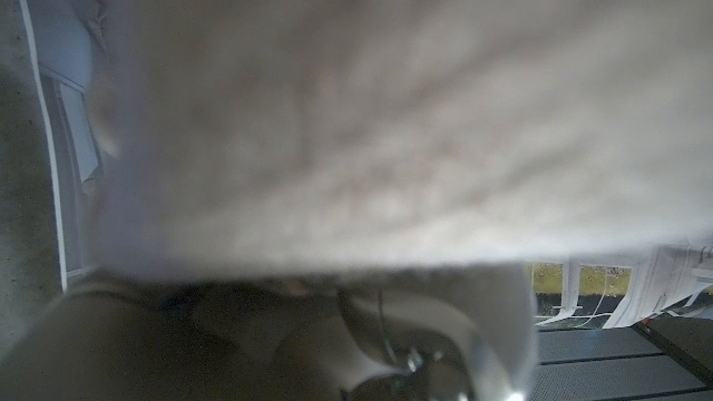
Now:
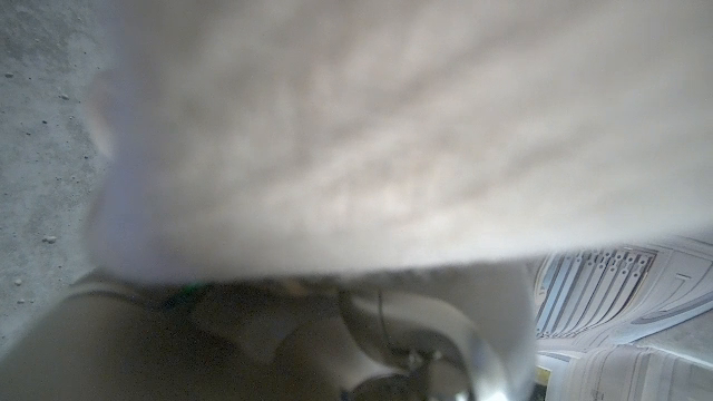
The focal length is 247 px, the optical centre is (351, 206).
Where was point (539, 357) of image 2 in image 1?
hidden
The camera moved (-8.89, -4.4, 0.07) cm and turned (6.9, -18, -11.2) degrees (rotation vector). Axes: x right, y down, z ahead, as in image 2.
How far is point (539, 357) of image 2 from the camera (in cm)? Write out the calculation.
In image 1: hidden, so can't triangulate
Depth by eye: about 48.7 cm
